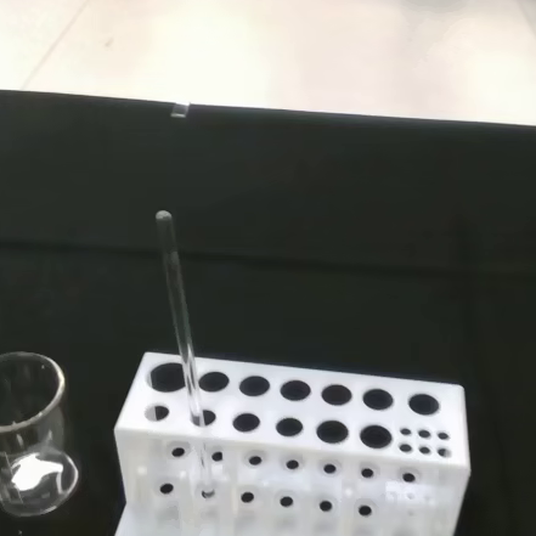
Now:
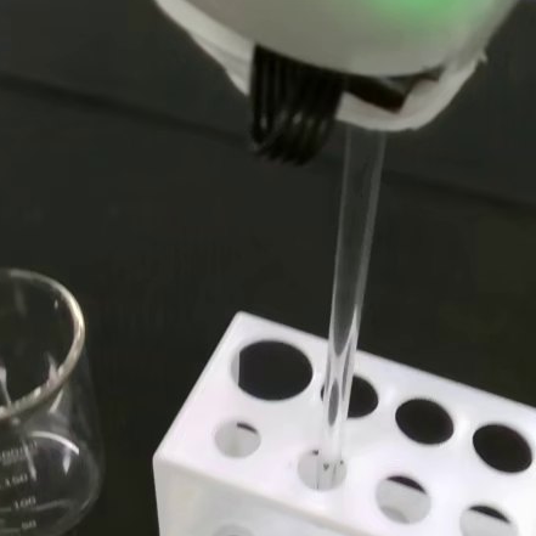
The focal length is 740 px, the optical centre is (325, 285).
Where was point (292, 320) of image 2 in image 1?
hidden
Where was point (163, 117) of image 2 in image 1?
[67, 244]
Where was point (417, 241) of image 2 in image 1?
[254, 296]
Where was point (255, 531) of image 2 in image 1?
[178, 478]
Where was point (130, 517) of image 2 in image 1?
[102, 487]
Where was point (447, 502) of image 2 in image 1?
[269, 419]
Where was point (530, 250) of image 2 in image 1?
[327, 289]
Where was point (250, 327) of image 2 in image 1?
[154, 358]
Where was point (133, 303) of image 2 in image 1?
[75, 369]
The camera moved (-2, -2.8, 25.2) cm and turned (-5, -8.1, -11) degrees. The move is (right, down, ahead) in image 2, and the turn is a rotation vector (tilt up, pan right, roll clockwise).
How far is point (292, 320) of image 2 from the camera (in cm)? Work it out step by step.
Match in image 1: hidden, so can't triangulate
Depth by eye ~ 41.1 cm
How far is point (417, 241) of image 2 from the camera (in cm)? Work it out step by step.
Match in image 1: (254, 296)
Lens distortion: small
With the camera's turn undone = (254, 296) rotated by (5, 8.1, 11) degrees = (364, 228)
Disparity in x = 364 - 417 = -53 px
Pixels from centre = 364 - 325 = 39 px
Depth = (focal length * move right - pixels from centre * move ahead) / disparity = (740 * (-2) - 39 * 25.2) / (-53) = (-1480 - 982.8) / (-53) = -2462.8 / (-53) = 46.5 cm
